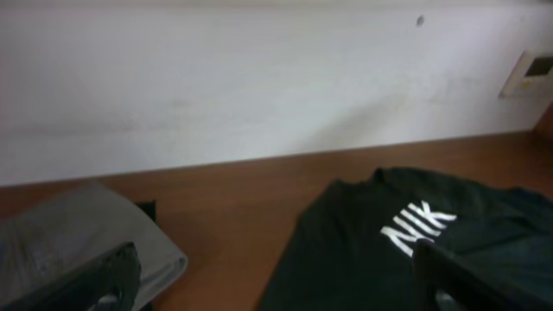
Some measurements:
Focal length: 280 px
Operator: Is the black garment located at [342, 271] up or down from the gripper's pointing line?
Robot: down
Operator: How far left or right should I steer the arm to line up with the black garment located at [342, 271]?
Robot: 4.4 in right
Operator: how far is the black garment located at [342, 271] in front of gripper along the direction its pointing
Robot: 10.6 in
